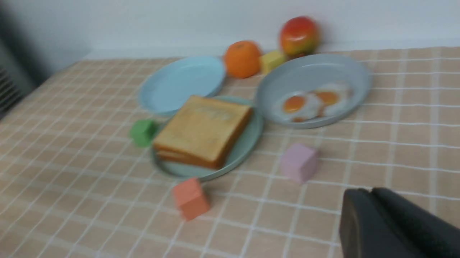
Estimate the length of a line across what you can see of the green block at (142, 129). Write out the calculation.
Actual size ~ 4.9 cm
Endpoints: (137, 145), (147, 119)
Apparent size = sqrt((147 - 137)**2 + (145 - 119)**2) = 28 px
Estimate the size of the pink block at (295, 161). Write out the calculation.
Actual size ~ 4.9 cm
Endpoints: (282, 156), (316, 169)
Apparent size = sqrt((316 - 282)**2 + (169 - 156)**2) = 36 px
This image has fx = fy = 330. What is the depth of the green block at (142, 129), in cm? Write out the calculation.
Depth = focal length * actual size / apparent size = 330 * 4.9 / 28 = 57.8 cm
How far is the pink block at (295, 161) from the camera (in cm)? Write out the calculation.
Depth = focal length * actual size / apparent size = 330 * 4.9 / 36 = 44.9 cm
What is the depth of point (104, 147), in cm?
60.6
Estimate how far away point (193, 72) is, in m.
0.712
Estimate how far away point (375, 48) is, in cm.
59.8
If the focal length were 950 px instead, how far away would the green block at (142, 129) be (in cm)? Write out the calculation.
Depth = focal length * actual size / apparent size = 950 * 4.9 / 28 = 166.2 cm
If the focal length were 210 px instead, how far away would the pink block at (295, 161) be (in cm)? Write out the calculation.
Depth = focal length * actual size / apparent size = 210 * 4.9 / 36 = 28.6 cm
